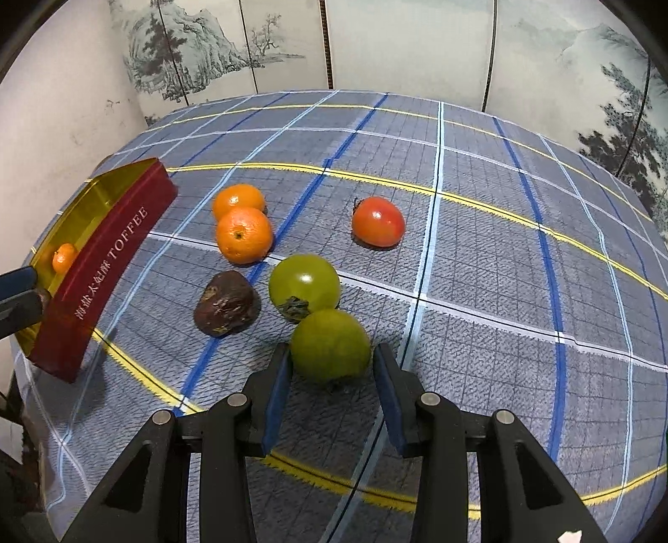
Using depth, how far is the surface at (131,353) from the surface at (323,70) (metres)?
0.917
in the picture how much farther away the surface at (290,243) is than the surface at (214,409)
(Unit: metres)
0.113
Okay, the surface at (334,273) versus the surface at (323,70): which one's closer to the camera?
surface at (334,273)
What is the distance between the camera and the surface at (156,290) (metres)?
0.164
